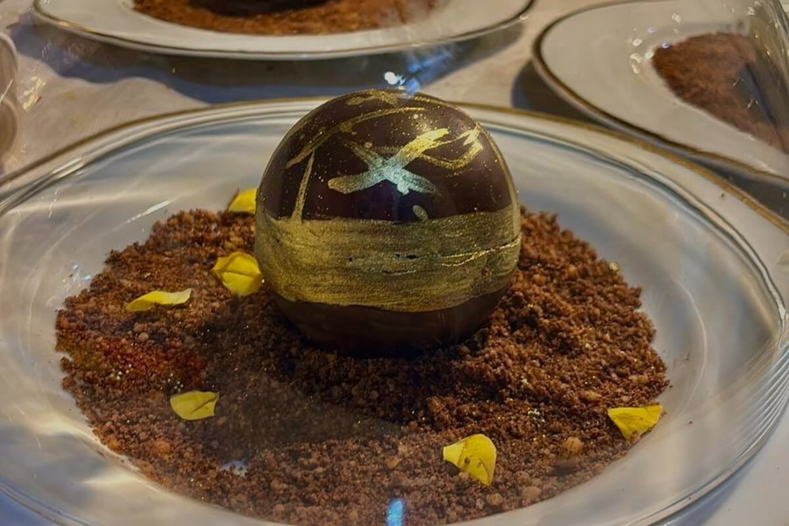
How long is the yellow flower petal near [158, 300], measured along its longest visible side? Give it in metres.
close to 0.019 meters

To pick up the chocolate sphere dessert, how wide is it across? Give it in metres.
Around 0.066 meters across.

which is nearer, the chocolate sphere dessert or the yellow flower petal near [158, 300]
The chocolate sphere dessert, I think.

